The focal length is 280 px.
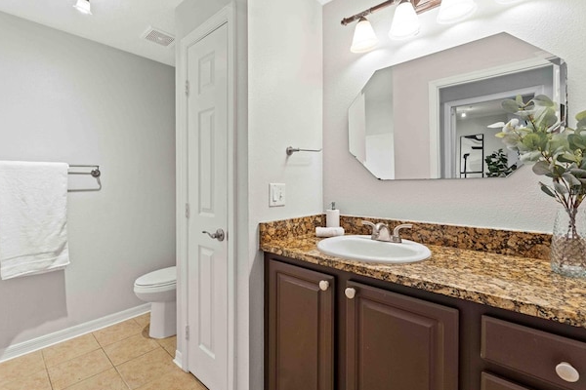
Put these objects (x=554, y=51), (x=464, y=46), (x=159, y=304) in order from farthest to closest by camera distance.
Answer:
(x=159, y=304) > (x=464, y=46) > (x=554, y=51)

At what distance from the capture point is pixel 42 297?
206cm

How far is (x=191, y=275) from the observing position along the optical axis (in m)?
1.76

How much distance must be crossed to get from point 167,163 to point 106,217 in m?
0.74

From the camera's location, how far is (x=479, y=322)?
0.83 m

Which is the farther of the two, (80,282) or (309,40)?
(80,282)

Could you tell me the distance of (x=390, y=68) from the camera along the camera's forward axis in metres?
1.57

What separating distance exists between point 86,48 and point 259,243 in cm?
222

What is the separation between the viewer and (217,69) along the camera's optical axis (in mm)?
1520

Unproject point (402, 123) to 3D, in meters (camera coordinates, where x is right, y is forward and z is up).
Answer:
(0.59, 1.54, 0.39)

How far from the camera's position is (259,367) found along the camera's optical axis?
4.70 feet

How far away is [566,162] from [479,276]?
0.44m

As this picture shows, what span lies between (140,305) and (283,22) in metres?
2.62

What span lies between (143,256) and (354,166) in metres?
2.12

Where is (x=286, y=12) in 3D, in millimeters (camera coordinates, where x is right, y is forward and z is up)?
(-37, 1562, 1024)

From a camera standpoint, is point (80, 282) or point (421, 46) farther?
point (80, 282)

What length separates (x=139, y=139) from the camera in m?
2.56

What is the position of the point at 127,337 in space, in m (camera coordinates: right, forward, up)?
(-1.29, 2.18, -1.11)

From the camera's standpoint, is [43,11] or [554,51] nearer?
[554,51]

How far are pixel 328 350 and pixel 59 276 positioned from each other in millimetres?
2169

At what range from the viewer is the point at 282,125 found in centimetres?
154

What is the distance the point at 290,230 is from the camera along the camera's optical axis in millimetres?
1559

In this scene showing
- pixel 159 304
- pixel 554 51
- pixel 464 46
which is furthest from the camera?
pixel 159 304
